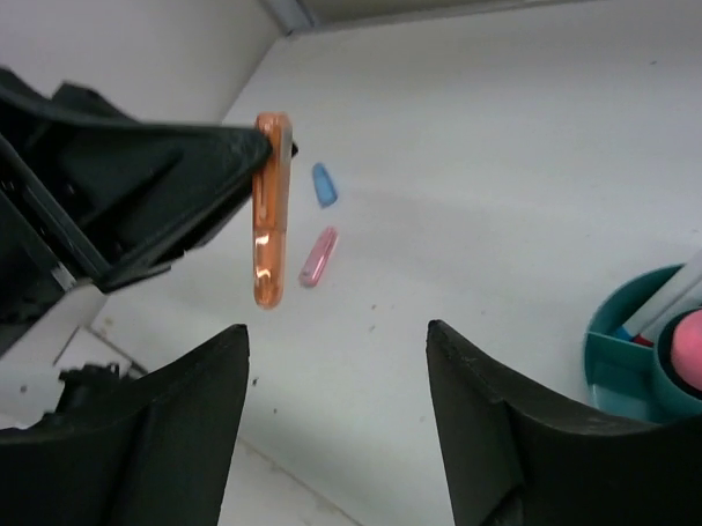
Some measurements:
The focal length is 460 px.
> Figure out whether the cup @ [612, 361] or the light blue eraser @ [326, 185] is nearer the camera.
The cup is closer to the camera.
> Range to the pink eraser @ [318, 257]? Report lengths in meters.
Roughly 0.607 meters.
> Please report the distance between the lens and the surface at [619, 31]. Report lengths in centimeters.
55.2 centimeters, roughly.
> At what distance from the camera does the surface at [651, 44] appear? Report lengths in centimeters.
The surface at [651, 44] sits about 52.2 centimeters away.
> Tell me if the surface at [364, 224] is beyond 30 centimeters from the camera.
Yes.
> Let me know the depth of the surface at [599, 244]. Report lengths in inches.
Approximately 17.6 inches.
